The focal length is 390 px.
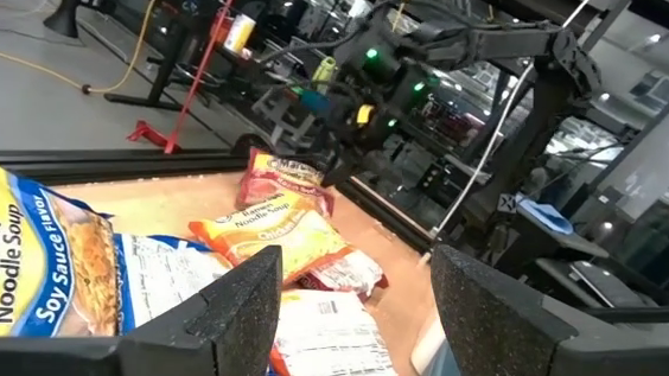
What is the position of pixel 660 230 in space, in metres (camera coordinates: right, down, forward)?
(2.706, 0.356, 3.261)

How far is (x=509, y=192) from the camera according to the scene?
2.221 feet

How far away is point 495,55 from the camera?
0.52m

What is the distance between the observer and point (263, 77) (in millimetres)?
2138

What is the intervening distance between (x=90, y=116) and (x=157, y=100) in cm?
59.0

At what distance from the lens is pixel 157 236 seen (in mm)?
326

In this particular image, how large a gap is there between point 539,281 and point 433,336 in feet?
2.55

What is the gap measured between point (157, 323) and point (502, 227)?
70.7cm

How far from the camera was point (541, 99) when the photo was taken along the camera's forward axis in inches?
25.14

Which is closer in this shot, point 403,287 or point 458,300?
point 458,300

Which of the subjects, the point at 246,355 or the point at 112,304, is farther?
the point at 112,304

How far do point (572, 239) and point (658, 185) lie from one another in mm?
348

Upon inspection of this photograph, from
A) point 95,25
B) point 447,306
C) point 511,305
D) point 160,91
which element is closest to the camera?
point 511,305

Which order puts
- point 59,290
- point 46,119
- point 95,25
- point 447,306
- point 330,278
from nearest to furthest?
point 447,306 → point 59,290 → point 330,278 → point 46,119 → point 95,25

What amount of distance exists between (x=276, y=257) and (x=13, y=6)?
3.99m

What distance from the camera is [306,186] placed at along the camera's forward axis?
54.5 cm

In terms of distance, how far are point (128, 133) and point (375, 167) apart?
7.100 ft

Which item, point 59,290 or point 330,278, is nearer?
point 59,290

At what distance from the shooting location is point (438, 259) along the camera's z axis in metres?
0.10

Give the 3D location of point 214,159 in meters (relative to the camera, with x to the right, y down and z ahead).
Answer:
(-0.180, -0.042, 0.567)

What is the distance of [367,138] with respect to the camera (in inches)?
20.83

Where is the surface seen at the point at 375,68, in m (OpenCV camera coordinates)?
(0.051, -0.150, 0.486)

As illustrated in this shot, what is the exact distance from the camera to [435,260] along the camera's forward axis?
103mm
